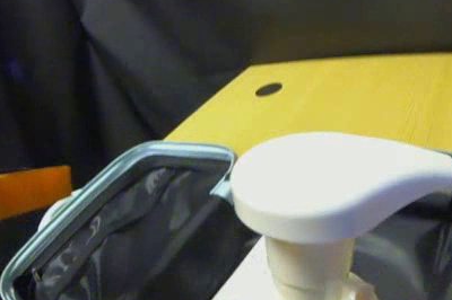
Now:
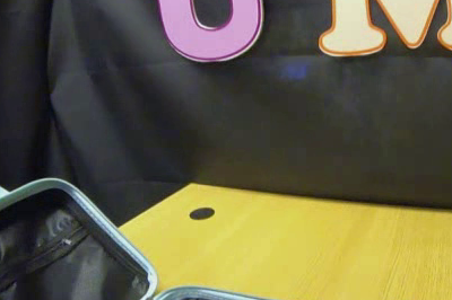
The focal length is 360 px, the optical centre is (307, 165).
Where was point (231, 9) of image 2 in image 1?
out of view
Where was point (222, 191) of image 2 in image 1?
[285, 65]
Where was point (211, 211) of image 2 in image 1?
[278, 85]
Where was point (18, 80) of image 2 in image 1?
[42, 14]
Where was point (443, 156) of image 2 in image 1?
out of view
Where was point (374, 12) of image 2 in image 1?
out of view
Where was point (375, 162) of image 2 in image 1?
out of view
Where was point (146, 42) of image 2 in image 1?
out of view
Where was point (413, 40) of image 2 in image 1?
out of view
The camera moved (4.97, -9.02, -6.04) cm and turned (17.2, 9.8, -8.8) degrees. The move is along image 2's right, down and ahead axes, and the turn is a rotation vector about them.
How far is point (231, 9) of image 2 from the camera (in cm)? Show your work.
In image 1: out of view, so can't triangulate
Depth: about 67.1 cm
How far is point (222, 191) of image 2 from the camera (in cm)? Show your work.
In image 1: (285, 65)
Lens distortion: too large to triangulate
Depth: about 83.8 cm
